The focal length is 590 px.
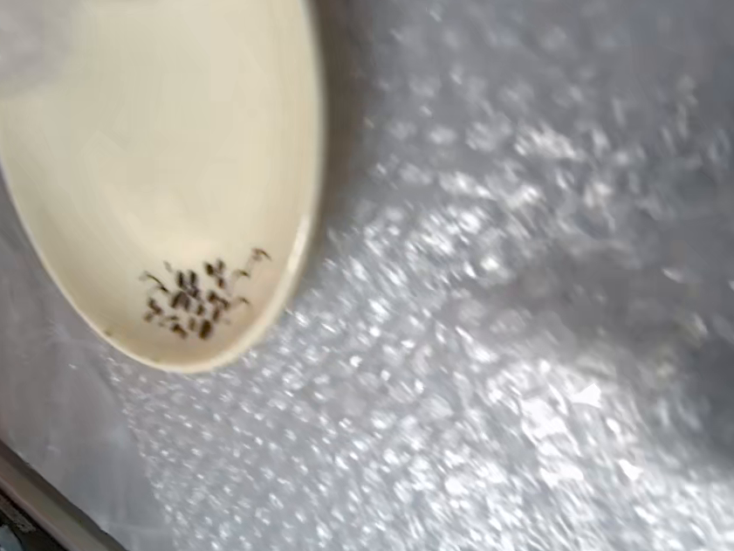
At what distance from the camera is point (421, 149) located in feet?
0.457

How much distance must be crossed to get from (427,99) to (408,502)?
105mm

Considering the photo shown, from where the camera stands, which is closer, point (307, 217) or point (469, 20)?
point (469, 20)

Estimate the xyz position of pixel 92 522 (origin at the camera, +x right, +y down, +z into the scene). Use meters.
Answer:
(-0.149, 0.126, 0.320)

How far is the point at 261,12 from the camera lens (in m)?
0.153

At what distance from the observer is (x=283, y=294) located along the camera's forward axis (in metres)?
0.156

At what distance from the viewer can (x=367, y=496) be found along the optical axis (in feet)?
0.586

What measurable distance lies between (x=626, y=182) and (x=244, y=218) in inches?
4.19

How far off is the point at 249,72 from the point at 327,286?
2.26 inches

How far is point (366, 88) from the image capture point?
14.4cm

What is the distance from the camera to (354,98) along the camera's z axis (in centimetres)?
14.7

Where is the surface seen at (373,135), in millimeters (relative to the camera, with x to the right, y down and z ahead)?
(2, -32, 146)

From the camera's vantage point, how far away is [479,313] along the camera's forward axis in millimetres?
140

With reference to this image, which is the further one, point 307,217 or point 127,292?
point 127,292

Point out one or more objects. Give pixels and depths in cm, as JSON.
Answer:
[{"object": "cream dinner plate", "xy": [167, 157], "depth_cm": 18.9}]

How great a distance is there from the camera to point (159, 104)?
18.5 cm

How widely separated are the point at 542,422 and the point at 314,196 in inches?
2.97

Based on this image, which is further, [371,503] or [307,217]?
[371,503]
